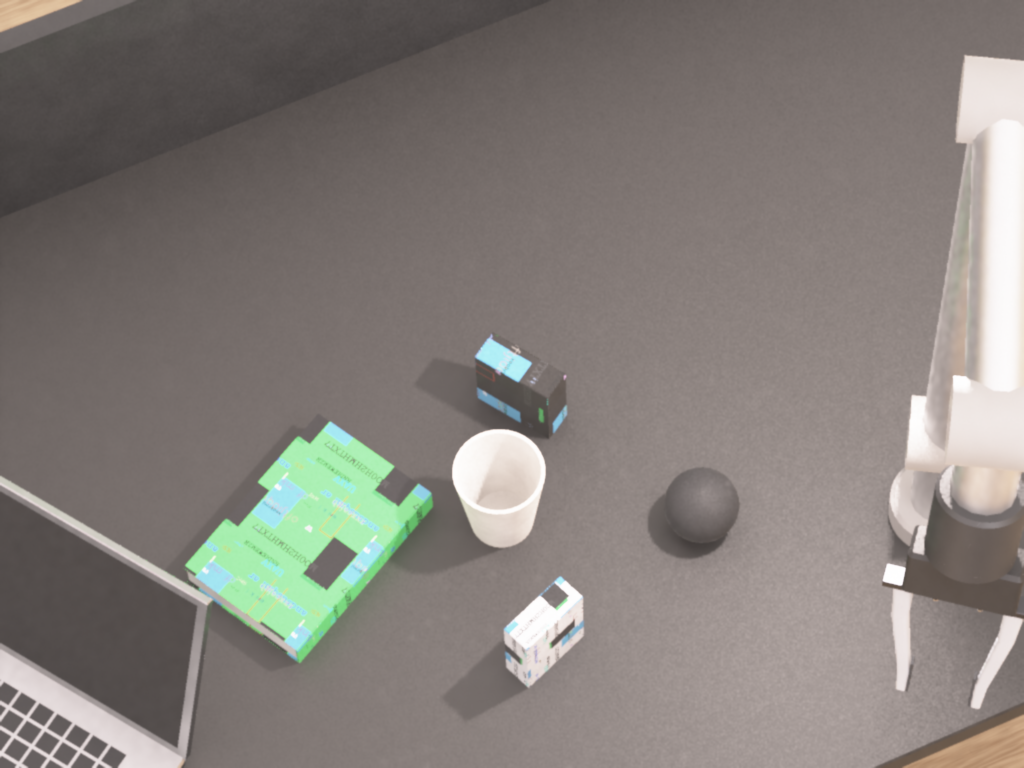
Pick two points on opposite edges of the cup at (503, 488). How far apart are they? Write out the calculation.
Real span: about 7.6 cm
Edge pixels: (456, 488), (541, 488)
Apparent span = 541 - 456 = 85 px
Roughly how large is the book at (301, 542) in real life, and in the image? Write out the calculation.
Real span: about 19.2 cm
Edge pixels: (238, 618), (377, 455)
Apparent span = sqrt((377 - 238)^2 + (618 - 455)^2) = 214 px
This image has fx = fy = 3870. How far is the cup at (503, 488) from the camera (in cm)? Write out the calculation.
Depth = focal length * real span / apparent span = 3870 * 7.6 / 85 = 346.0 cm
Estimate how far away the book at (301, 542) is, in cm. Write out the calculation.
Depth = focal length * real span / apparent span = 3870 * 19.2 / 214 = 347.2 cm
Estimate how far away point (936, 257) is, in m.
3.551
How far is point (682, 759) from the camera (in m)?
3.344
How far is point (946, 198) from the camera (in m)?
3.577
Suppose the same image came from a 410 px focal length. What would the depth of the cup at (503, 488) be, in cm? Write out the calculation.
Depth = focal length * real span / apparent span = 410 * 7.6 / 85 = 36.7 cm
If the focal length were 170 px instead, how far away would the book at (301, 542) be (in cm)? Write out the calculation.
Depth = focal length * real span / apparent span = 170 * 19.2 / 214 = 15.3 cm
